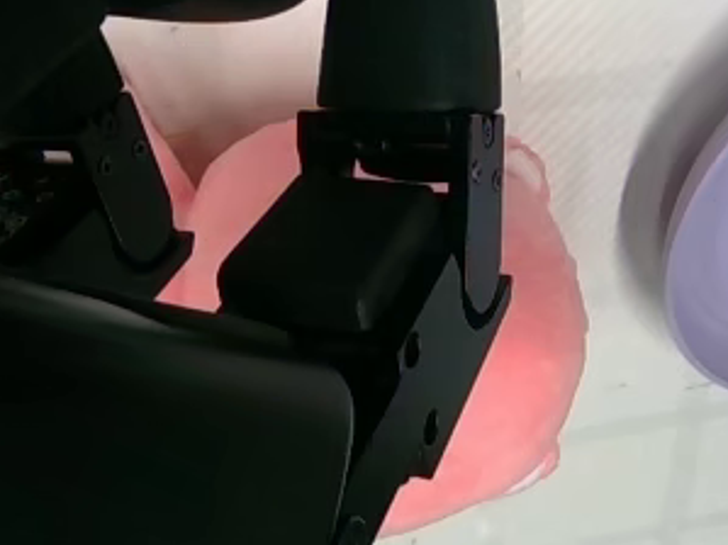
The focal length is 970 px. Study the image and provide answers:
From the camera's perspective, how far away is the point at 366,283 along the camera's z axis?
0.348 feet

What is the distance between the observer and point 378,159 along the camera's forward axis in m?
0.136

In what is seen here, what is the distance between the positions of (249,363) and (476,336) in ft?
0.187

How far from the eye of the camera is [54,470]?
0.068 metres

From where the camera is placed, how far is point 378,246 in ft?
0.363

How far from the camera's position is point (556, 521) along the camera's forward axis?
0.465m

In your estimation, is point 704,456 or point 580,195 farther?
point 704,456

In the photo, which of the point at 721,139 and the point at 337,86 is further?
the point at 721,139

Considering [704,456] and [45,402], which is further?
[704,456]

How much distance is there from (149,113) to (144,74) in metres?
0.012

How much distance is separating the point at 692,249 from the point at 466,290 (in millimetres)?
225

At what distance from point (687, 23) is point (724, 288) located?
10.8cm

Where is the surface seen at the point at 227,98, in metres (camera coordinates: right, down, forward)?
(-0.041, -0.052, 0.286)

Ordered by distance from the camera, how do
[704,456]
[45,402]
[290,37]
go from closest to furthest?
1. [45,402]
2. [290,37]
3. [704,456]

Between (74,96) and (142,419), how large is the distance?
55 millimetres

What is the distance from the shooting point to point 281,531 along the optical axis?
3.34 inches

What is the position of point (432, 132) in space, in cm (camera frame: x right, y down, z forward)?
(0.9, -1.9, 12.9)

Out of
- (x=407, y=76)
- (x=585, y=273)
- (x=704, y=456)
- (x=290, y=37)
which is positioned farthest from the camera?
(x=704, y=456)

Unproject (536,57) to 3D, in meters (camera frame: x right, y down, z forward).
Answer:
(0.053, -0.066, 0.289)

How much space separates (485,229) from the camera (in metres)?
0.135

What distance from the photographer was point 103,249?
0.123 m

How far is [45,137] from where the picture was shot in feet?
0.380
